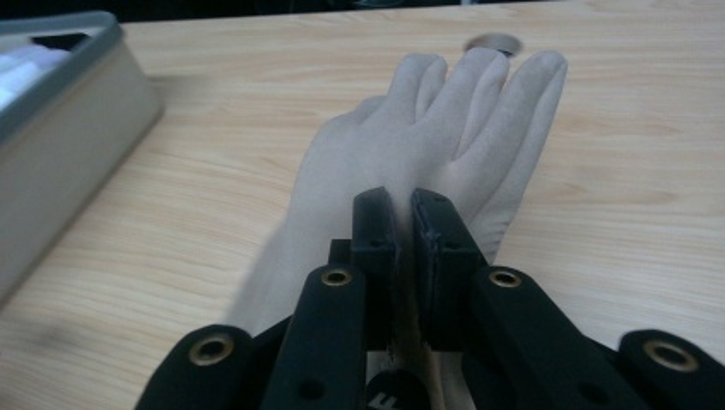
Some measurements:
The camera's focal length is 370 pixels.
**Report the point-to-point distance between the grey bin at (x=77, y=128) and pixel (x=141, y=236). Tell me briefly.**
I get 10.1 centimetres.

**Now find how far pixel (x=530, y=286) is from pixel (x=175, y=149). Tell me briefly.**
Roughly 33.0 centimetres.

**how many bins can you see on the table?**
Just one

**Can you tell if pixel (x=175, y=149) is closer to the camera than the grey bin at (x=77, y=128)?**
No.

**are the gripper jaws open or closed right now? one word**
Open

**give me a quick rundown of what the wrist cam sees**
A black two-jaw gripper is reaching in from the bottom, over a pale grey-beige glove on a light wood-grain table. Part of a light-coloured bin with a grey rim is at the left edge, with some whitish stuff inside. There's a round hole in the table near the far edge.

